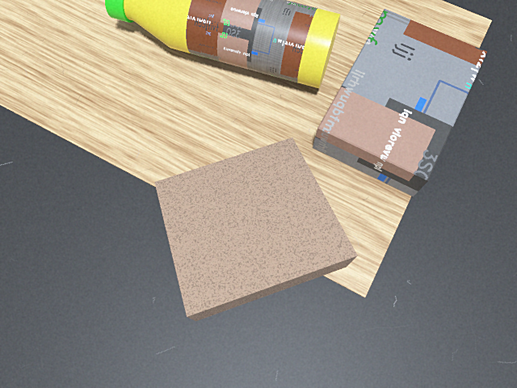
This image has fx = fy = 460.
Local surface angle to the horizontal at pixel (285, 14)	2°
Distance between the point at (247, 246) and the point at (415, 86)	15 cm
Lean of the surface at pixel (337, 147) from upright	0°
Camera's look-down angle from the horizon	71°
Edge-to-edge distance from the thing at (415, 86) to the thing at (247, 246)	1 cm
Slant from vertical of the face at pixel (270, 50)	34°
